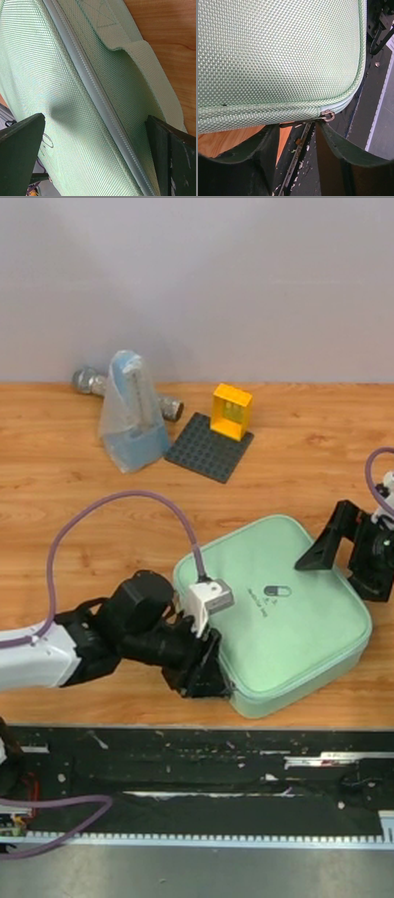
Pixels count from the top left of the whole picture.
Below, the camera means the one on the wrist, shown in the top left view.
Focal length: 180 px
### Relative to my gripper, is the handle strap near (151, 70) on the left or the right?
right

### find the forward offset of the handle strap near (151, 70) from the fingertips along the gripper's pointing direction
Give it in inches. Digits only.
0.8

